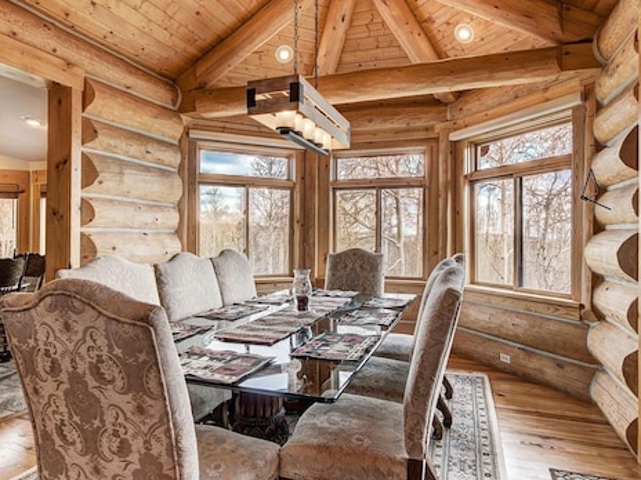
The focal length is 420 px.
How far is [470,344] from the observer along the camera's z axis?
449 cm

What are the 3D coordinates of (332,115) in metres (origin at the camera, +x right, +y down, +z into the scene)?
(0.08, -0.82, 2.77)

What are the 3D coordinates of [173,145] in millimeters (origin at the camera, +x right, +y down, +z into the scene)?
(-1589, -1025, 4607)

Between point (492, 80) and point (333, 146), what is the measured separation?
162cm

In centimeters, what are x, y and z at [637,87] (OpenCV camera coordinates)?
(197, -95, 261)

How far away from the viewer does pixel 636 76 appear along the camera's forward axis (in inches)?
105

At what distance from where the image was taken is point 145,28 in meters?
3.75

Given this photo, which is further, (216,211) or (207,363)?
(216,211)

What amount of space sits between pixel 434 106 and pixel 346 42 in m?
1.25

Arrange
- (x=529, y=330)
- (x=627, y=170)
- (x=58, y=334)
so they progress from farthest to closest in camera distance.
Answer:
(x=529, y=330) → (x=627, y=170) → (x=58, y=334)

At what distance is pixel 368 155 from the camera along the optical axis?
5243 mm

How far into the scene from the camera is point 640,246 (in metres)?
2.41

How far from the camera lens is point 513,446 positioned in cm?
261

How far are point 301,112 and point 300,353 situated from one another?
1253mm

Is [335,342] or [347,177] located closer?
[335,342]

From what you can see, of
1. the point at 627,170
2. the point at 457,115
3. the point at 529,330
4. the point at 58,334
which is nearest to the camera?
the point at 58,334

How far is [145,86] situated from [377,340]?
3.55 m

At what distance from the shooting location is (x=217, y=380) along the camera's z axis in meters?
1.52

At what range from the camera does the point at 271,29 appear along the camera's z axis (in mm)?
4139

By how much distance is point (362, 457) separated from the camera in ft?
5.02

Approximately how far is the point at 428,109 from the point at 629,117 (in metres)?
2.41

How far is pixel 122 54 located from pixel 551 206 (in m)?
4.20
